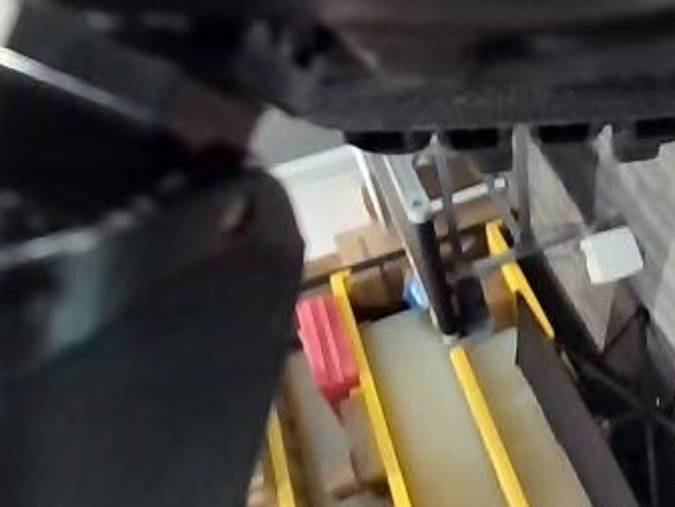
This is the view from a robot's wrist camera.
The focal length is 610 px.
The spot at pixel (x=226, y=230) is how far from the camera?
=> 66 mm
Tell me the distance between the camera and the spot at pixel (x=473, y=77).
=> 60 mm
Report the point-to-point distance between the spot at pixel (x=234, y=477) and the spot at pixel (x=207, y=405).
=> 11 mm
Guess how far the spot at pixel (x=332, y=83) is from the lens.
=> 65 mm
